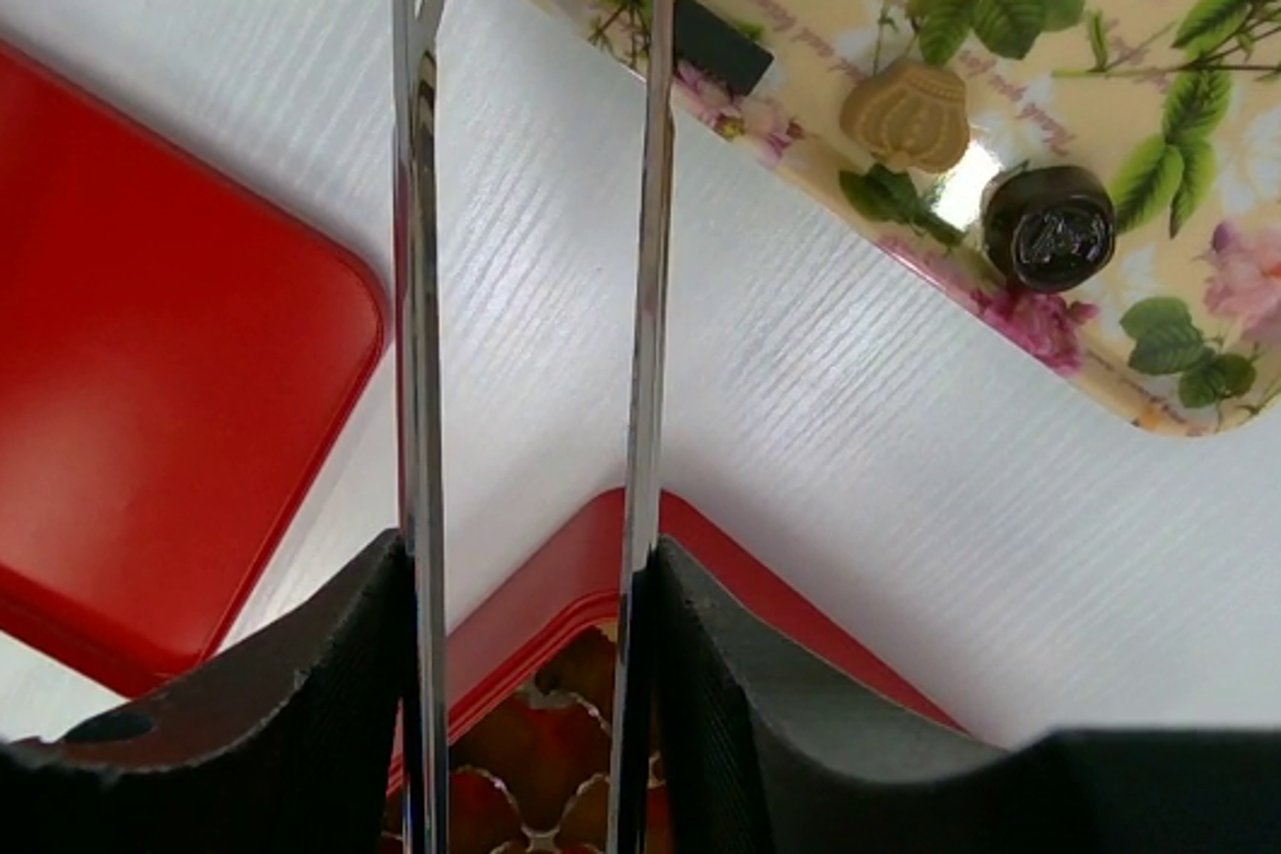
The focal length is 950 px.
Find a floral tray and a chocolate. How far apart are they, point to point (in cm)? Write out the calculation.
Floral tray: at (1115, 8), depth: about 20.4 cm
Chocolate: at (1053, 213), depth: about 21.4 cm
Gap in the image plane: about 4.4 cm
Depth gap = 21.4 - 20.4 = 1.0 cm
Distance = sqrt(gap in the image plane^2 + depth gap^2) = sqrt(4.4^2 + 1.0^2) = 4.5 cm
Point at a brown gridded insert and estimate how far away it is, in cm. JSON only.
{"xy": [531, 763], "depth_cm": 27.4}
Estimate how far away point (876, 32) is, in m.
0.213
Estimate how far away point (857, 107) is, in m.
0.214
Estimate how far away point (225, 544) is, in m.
0.306
